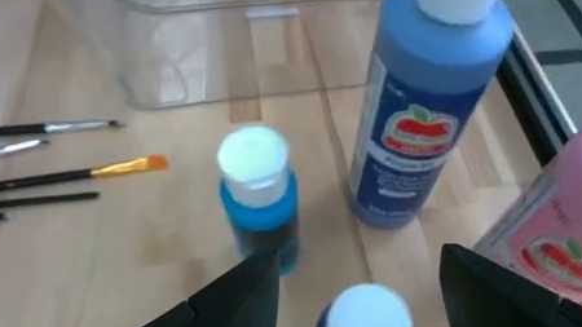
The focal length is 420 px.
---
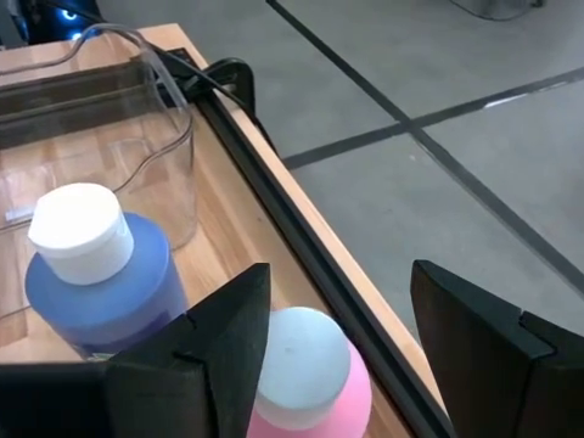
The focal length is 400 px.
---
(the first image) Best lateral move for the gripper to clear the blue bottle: left.
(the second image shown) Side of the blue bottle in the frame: left.
